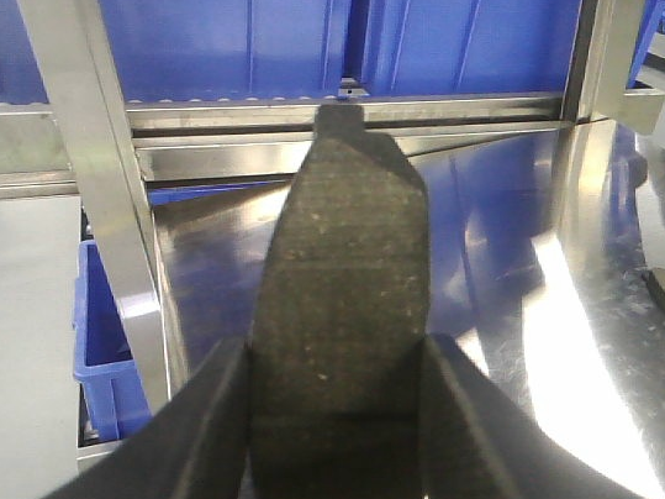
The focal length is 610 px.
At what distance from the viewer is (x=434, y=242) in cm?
58.8

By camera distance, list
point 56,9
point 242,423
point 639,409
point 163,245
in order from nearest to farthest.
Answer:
1. point 242,423
2. point 639,409
3. point 56,9
4. point 163,245

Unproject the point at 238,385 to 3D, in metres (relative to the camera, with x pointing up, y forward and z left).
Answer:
(-0.023, 0.105, 0.016)

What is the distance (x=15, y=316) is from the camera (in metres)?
1.874

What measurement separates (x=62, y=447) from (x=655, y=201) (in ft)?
4.554

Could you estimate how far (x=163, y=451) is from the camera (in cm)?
8.1

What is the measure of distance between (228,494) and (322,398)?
0.023 m

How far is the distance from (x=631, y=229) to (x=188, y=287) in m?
0.427

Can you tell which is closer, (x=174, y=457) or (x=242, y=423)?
(x=174, y=457)

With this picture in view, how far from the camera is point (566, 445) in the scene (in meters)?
0.398

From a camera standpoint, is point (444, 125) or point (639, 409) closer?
point (639, 409)

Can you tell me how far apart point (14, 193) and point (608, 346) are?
60.7 cm

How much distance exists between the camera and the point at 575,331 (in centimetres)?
48.3

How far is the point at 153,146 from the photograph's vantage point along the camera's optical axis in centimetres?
64.5

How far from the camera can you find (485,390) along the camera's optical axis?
0.317 feet

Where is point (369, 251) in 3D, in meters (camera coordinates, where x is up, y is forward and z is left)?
(0.000, 0.114, -0.007)

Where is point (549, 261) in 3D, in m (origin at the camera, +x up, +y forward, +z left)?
(-0.011, 0.559, -0.199)

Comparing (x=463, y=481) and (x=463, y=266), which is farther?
(x=463, y=266)

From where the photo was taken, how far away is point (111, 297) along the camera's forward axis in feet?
3.434

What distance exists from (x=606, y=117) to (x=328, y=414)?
809 millimetres

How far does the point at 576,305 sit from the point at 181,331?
326mm

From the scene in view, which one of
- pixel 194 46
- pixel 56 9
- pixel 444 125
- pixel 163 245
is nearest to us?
pixel 56 9

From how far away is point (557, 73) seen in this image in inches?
33.50
